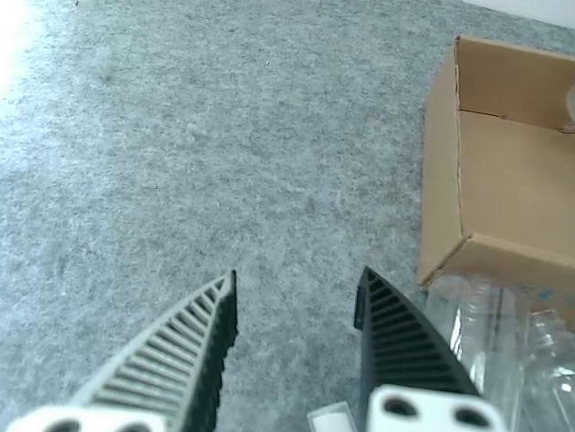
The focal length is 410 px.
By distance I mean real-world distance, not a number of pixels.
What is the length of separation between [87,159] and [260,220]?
128 millimetres

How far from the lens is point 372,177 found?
293 millimetres

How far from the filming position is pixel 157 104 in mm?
312

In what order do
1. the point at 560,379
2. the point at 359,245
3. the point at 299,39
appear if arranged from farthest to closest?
the point at 299,39, the point at 359,245, the point at 560,379

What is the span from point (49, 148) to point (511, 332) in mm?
304

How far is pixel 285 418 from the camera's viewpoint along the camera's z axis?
20.6 centimetres

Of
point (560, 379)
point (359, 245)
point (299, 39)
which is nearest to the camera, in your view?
point (560, 379)

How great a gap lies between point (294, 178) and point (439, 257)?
109mm

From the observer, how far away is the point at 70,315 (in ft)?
0.76

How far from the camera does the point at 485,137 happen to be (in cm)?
32.4

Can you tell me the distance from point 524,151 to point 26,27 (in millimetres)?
419

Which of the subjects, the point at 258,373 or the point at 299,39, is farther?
the point at 299,39

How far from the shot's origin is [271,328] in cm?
23.0

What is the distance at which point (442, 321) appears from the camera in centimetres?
20.5

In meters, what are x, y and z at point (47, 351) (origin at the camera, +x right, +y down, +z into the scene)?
(-0.127, 0.072, 0.219)

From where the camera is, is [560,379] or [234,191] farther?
[234,191]

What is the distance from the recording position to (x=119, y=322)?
0.754 ft

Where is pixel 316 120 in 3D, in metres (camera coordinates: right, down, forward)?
(0.022, -0.073, 0.318)

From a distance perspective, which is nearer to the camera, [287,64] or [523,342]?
[523,342]

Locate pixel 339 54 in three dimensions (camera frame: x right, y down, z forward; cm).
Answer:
(4.4, -13.9, 35.9)

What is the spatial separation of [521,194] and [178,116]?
25.5 centimetres

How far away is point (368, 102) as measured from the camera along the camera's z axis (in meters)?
0.33
